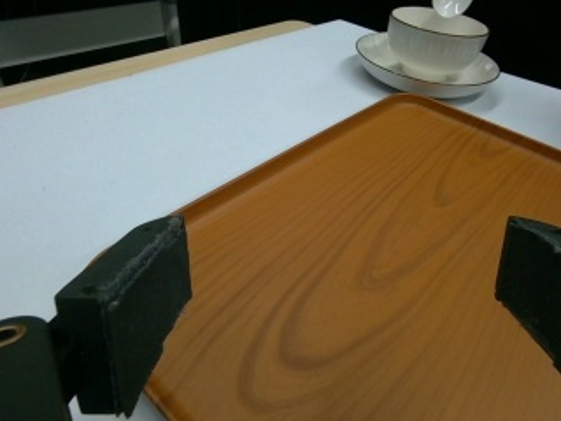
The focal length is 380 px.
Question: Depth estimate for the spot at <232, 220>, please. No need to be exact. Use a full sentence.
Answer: The distance between the camera and the spot at <232, 220> comes out to 26 centimeters.

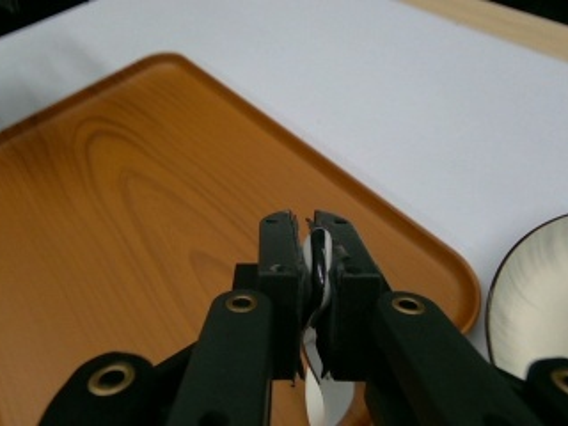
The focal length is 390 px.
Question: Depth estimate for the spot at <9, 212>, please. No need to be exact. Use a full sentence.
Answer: The distance between the camera and the spot at <9, 212> comes out to 30 centimeters.

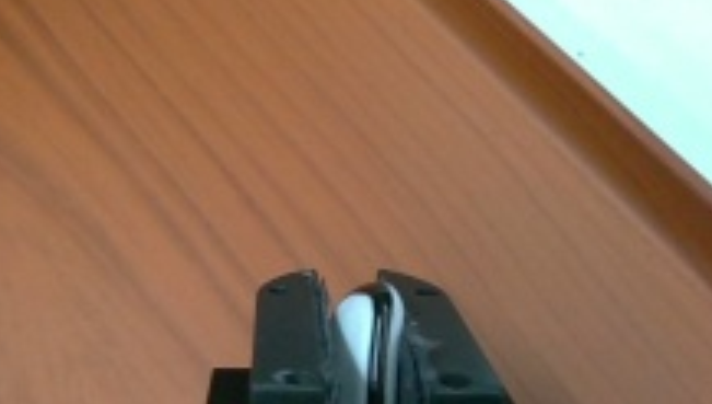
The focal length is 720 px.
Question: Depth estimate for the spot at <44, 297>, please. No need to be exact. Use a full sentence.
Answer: The distance between the camera and the spot at <44, 297> comes out to 15 centimeters.

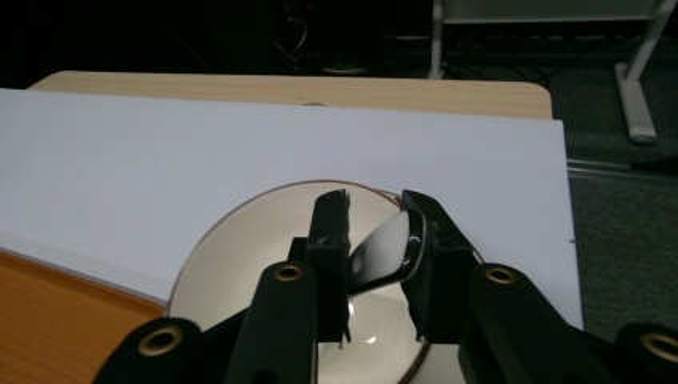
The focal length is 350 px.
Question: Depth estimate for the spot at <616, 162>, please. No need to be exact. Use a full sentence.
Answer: The distance between the camera and the spot at <616, 162> comes out to 113 centimeters.

